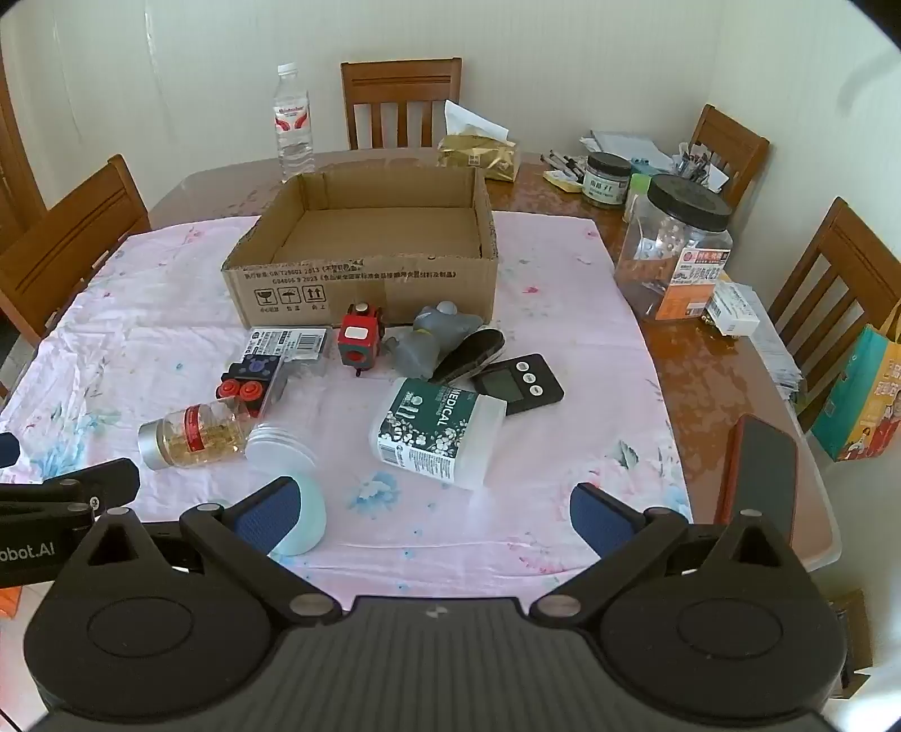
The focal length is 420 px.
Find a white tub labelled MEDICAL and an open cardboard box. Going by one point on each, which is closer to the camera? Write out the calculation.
White tub labelled MEDICAL: at (437, 431), depth ≈ 27.2 cm
Open cardboard box: at (361, 282), depth ≈ 35.3 cm
Compare the depths: 27.2 < 35.3
Closer: white tub labelled MEDICAL
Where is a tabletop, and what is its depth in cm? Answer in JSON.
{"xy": [699, 361], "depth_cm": 37.4}
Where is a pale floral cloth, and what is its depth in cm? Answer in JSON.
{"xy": [169, 293], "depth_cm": 44.1}
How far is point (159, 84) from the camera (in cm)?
99.2
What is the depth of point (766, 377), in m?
0.360
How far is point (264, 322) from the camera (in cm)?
38.5
